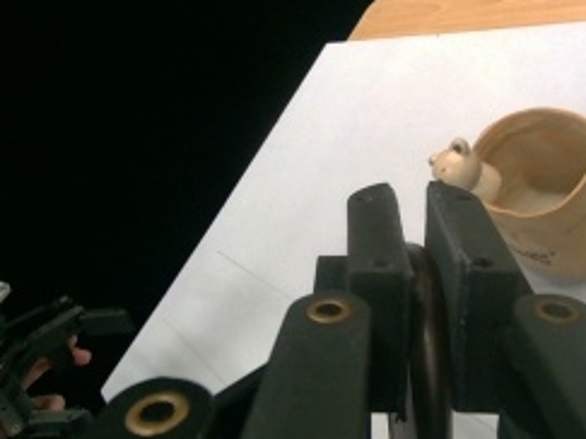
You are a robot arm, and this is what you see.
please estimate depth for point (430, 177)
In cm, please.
42 cm.
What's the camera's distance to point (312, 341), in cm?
7 cm.
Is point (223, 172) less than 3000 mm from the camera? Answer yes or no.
Yes.
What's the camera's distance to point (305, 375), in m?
0.06 m.
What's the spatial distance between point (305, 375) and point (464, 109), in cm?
41 cm.
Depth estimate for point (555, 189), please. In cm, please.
32 cm.
